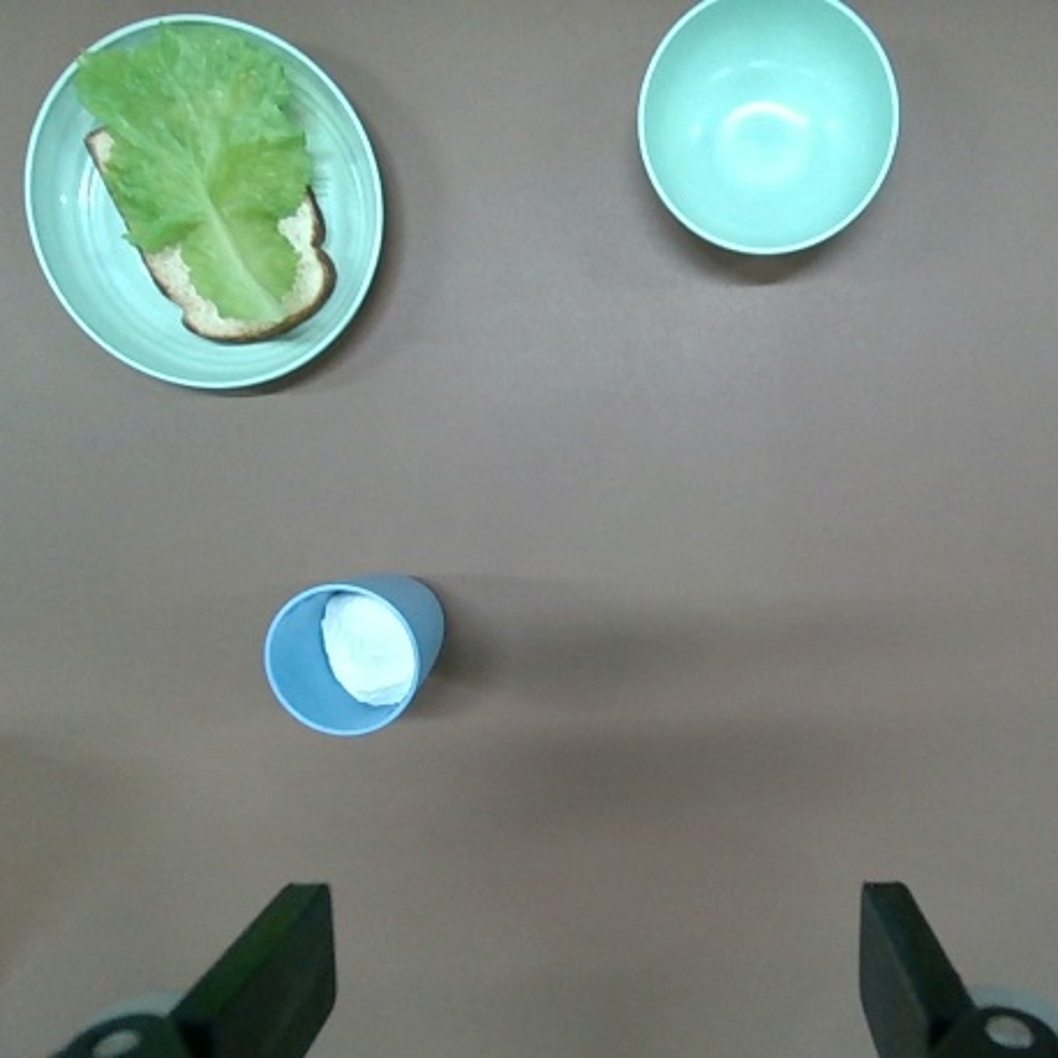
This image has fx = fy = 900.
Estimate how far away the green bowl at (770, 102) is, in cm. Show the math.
Actual size ≈ 13.5 cm
Edge pixels: (638, 127), (897, 127)
Apparent size = 897 - 638 = 259 px
Distance = focal length · actual size / apparent size = 900 · 13.5 / 259 = 46.9 cm
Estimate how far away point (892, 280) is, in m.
0.518
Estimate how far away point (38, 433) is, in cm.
53.3
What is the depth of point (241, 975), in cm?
12.0
